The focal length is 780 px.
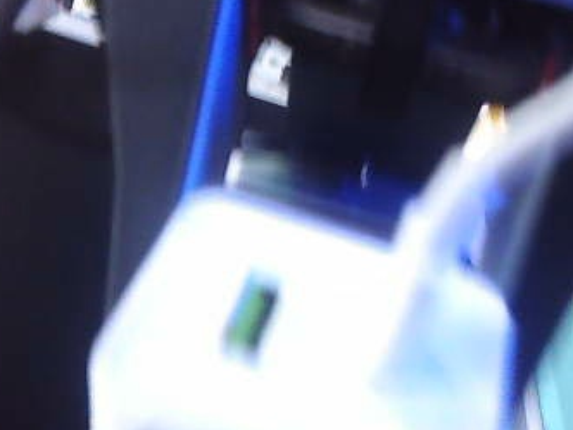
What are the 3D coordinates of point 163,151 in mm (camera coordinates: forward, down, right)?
(121, -10, -19)

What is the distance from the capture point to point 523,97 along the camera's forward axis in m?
0.15

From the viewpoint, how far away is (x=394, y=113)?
0.16 metres

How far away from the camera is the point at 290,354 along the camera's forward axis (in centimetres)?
8.6

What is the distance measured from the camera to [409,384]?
86 mm

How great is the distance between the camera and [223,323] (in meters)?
0.09

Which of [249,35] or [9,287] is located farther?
[9,287]

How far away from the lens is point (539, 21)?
0.14 m

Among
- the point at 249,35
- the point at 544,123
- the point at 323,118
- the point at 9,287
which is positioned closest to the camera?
the point at 544,123

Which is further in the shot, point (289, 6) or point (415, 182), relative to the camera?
point (415, 182)

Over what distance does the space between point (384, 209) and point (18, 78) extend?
0.31 m

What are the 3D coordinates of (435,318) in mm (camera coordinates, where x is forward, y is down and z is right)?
(92, 12, 18)

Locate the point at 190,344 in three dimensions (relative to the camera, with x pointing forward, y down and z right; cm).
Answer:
(8.6, 1.4, -1.0)

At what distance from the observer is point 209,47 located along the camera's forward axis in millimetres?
123

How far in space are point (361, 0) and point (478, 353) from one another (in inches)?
3.34

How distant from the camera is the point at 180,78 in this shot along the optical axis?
0.402 ft

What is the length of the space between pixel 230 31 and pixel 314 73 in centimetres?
4.4

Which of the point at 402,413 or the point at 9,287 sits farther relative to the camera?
the point at 9,287

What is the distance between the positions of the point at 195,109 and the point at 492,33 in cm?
6.2

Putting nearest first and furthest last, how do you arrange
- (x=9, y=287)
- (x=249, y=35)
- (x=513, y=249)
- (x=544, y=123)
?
(x=544, y=123) < (x=513, y=249) < (x=249, y=35) < (x=9, y=287)

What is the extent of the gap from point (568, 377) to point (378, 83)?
291mm

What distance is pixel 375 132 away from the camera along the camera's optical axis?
0.18m

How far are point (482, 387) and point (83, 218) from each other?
13.81 inches
